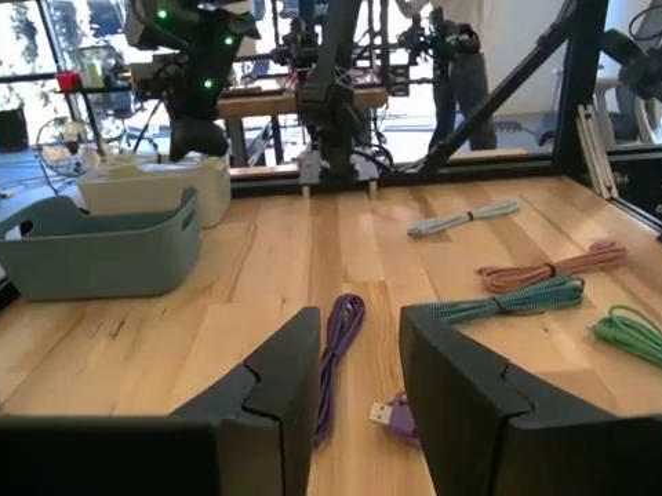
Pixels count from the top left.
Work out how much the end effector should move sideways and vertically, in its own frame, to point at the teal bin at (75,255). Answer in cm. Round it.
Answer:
left by 25 cm, down by 10 cm
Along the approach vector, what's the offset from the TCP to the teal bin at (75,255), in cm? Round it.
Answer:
31 cm
